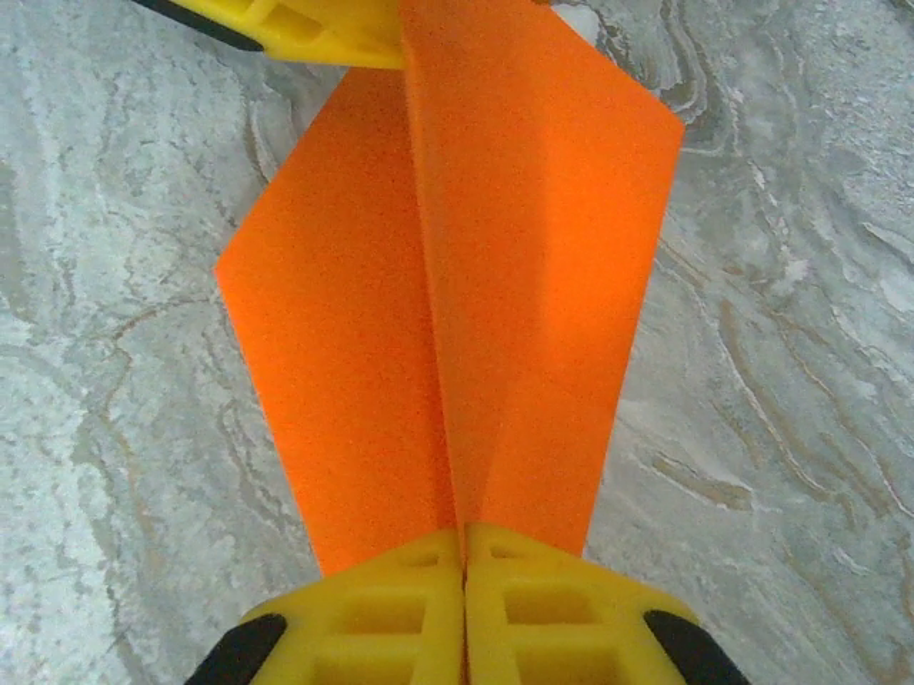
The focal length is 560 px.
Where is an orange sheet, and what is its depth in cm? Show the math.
Location: (436, 317)
Endpoints: (234, 240), (631, 335)
Span in pixels = sqrt((631 - 234)^2 + (335 - 240)^2) = 408 px
Real span: about 9.8 cm
Depth = focal length * real span / span in pixels = 560 * 9.8 / 408 = 13.5 cm
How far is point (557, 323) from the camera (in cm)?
13.2
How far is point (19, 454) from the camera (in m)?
0.106
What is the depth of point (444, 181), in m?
0.136
